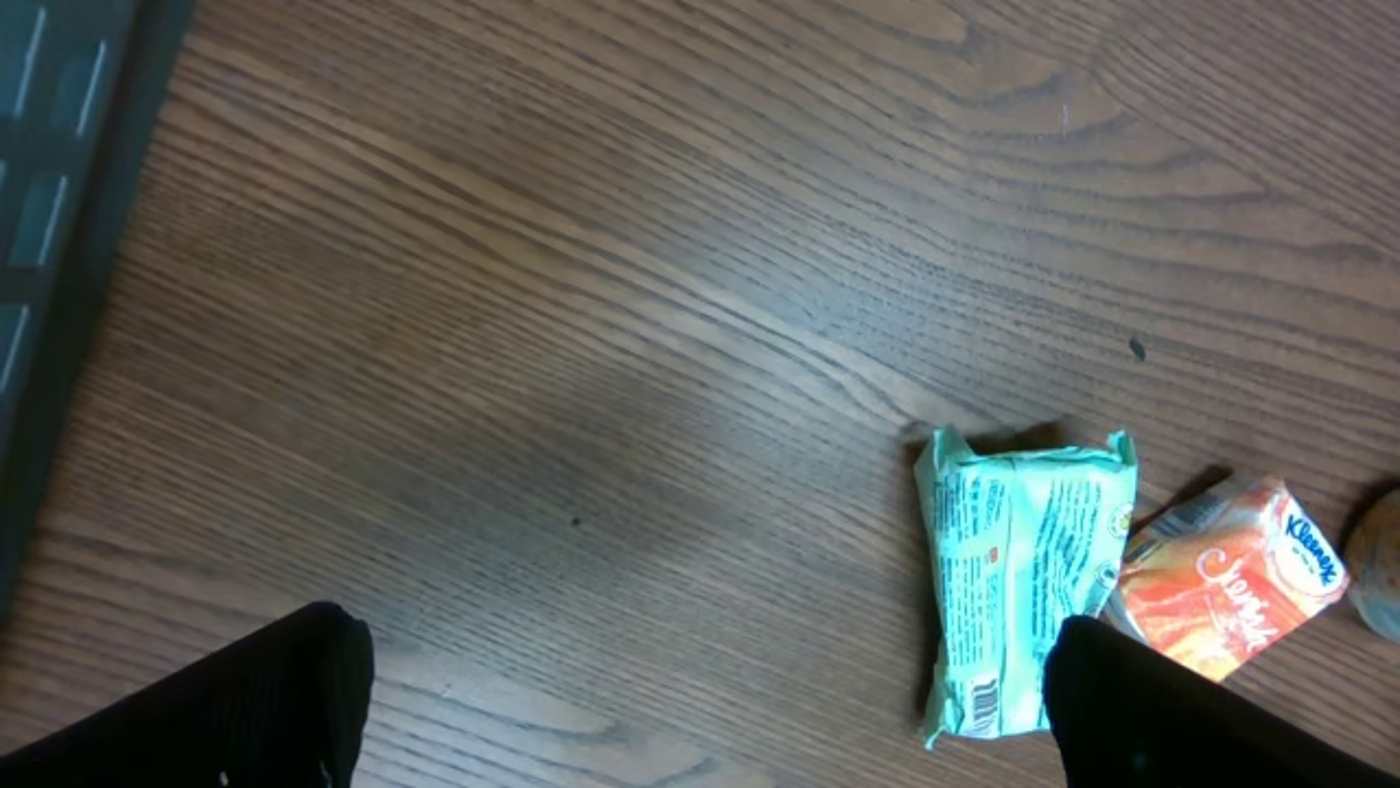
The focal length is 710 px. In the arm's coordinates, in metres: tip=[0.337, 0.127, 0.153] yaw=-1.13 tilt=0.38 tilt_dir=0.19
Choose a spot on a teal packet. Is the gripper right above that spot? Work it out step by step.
Teal packet: pixel (1029, 511)
Where the gripper would land: (656, 451)
Offset right in the image ~ 0.122 m
Offset up in the image ~ -0.016 m
Image right, in the arm's axes = (cos(yaw), sin(yaw)) = (cos(-1.13), sin(-1.13)) = (0.427, -0.904)
Image up, in the arm's axes = (-sin(yaw), cos(yaw)) = (0.904, 0.427)
Move = offset right * image right + offset up * image up = 0.122 * (0.427, -0.904) + (-0.016) * (0.904, 0.427) = (0.038, -0.117) m
Goal = tip + move = (0.337, 0.127) + (0.038, -0.117) = (0.375, 0.010) m
Distance to move = sqrt(0.038**2 + (-0.117)**2) = 0.123 m
Lined up (within 0.02 m)? 0.123 >= 0.02, so no
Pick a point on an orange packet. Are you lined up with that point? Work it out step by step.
Orange packet: pixel (1232, 565)
Where the gripper would land: (656, 451)
Offset right in the image ~ 0.201 m
Offset up in the image ~ -0.038 m
Image right, in the arm's axes = (cos(yaw), sin(yaw)) = (cos(-1.13), sin(-1.13)) = (0.427, -0.904)
Image up, in the arm's axes = (-sin(yaw), cos(yaw)) = (0.904, 0.427)
Move = offset right * image right + offset up * image up = 0.201 * (0.427, -0.904) + (-0.038) * (0.904, 0.427) = (0.051, -0.198) m
Goal = tip + move = (0.337, 0.127) + (0.051, -0.198) = (0.388, -0.071) m
Distance to move = sqrt(0.051**2 + (-0.198)**2) = 0.204 m
Lined up (within 0.02 m)? 0.204 >= 0.02, so no
